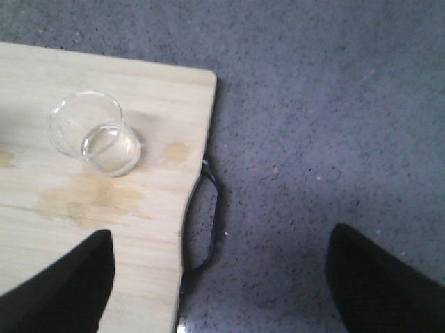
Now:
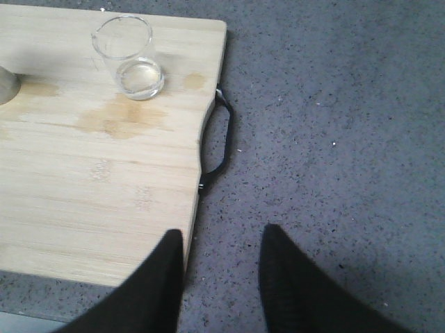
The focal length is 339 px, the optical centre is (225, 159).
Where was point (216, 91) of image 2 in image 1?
[202, 164]
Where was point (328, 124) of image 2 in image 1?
[330, 206]
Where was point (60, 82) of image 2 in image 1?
[17, 148]
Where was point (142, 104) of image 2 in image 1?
[115, 181]
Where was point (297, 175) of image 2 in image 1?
[292, 271]
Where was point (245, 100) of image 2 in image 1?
[235, 171]
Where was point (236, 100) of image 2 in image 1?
[225, 171]
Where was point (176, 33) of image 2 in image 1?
[157, 86]
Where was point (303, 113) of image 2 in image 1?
[302, 190]
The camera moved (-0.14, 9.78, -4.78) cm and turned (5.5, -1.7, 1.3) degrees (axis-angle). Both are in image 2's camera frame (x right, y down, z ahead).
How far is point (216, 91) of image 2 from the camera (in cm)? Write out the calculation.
In image 1: (202, 164)
Lens distortion: small
Corrected for the turn = (202, 164) rotated by (-5.5, 1.7, -1.3) degrees = (212, 197)
Shift in y = 197 - 91 = 106 px
Pixels from centre = 197 - 159 = 38 px
Depth = (focal length * move down - pixels from centre * move ahead) / shift = (339 * 9.78 - 38 * (-4.78)) / 106 = (3315.42 - (-181.64)) / 106 = 3497.06 / 106 = 33.0 cm
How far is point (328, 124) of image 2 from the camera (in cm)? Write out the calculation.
In image 1: (330, 206)
Lens distortion: small
Corrected for the turn = (330, 206) rotated by (-5.5, 1.7, -1.3) degrees = (345, 238)
Shift in y = 238 - 124 = 114 px
Pixels from centre = 238 - 159 = 79 px
Depth = (focal length * move down - pixels from centre * move ahead) / shift = (339 * 9.78 - 79 * (-4.78)) / 114 = (3315.42 - (-377.62)) / 114 = 3693.04 / 114 = 32.4 cm
